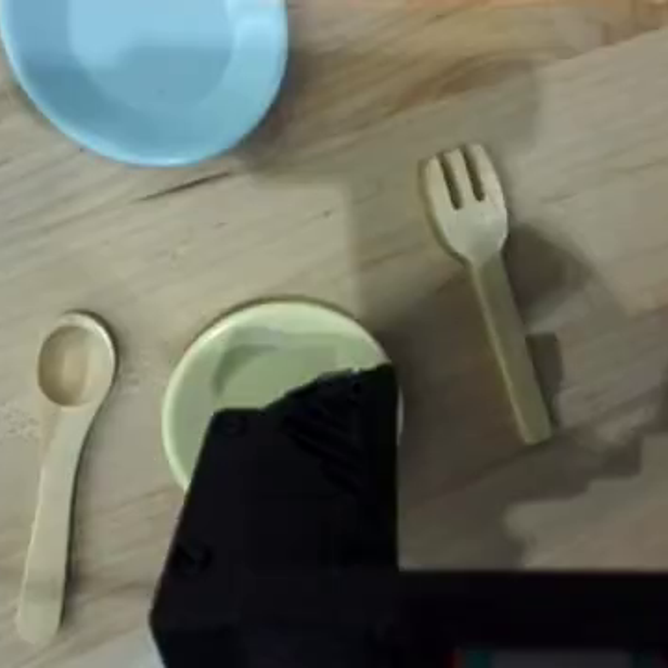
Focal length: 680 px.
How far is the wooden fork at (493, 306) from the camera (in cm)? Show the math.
True size ≈ 11.4 cm
Edge pixels: (451, 148), (531, 444)
Apparent size = √((531 - 451)² + (444 - 148)²) = 307 px
Distance = focal length × true size / apparent size = 680 × 11.4 / 307 = 25.3 cm
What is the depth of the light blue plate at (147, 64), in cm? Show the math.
True size ≈ 7.3 cm
Edge pixels: (17, 83), (281, 83)
Apparent size = 281 - 17 = 264 px
Distance = focal length × true size / apparent size = 680 × 7.3 / 264 = 18.8 cm
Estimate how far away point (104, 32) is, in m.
0.199
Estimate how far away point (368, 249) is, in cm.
23.3
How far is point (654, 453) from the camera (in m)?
0.277
